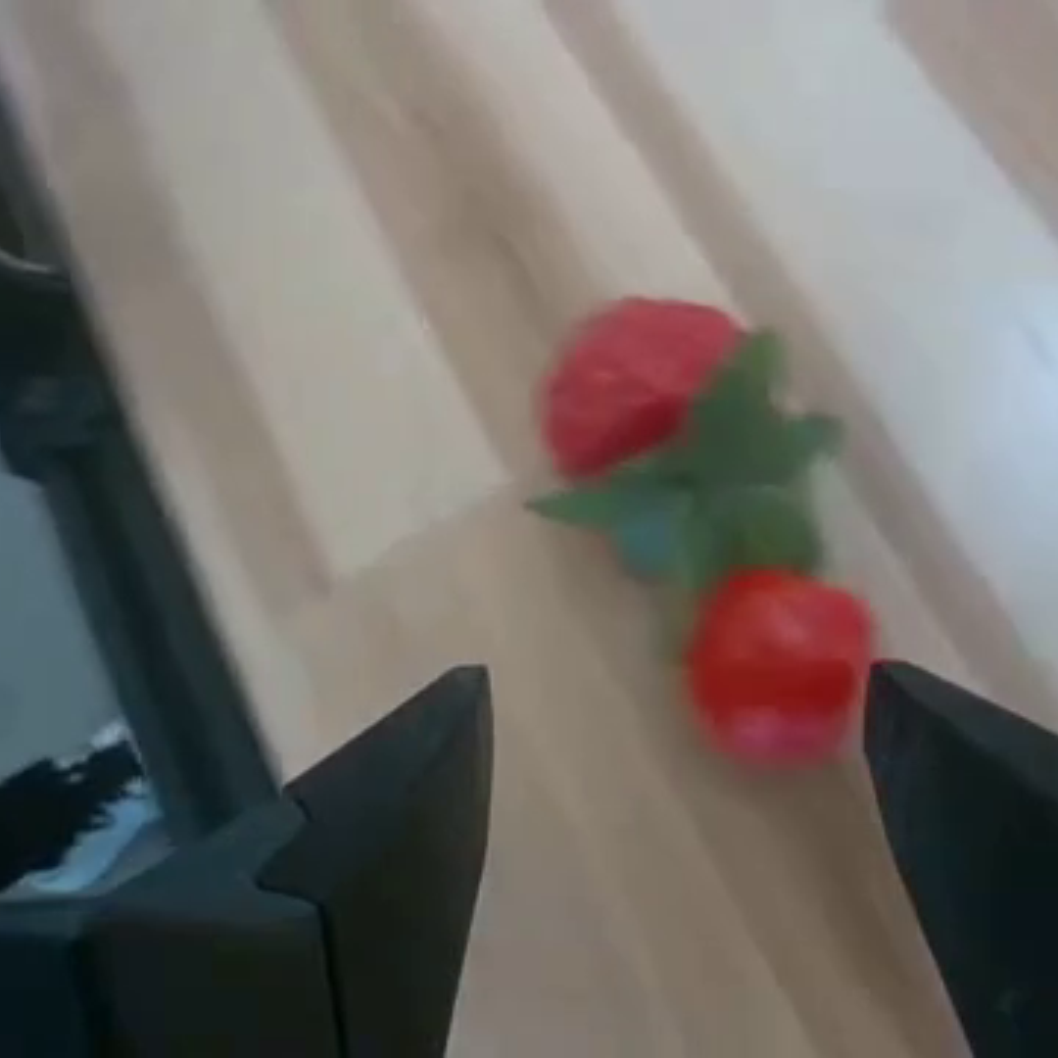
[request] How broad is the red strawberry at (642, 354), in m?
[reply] 0.025 m.
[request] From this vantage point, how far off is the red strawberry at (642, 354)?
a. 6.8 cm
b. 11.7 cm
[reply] b.
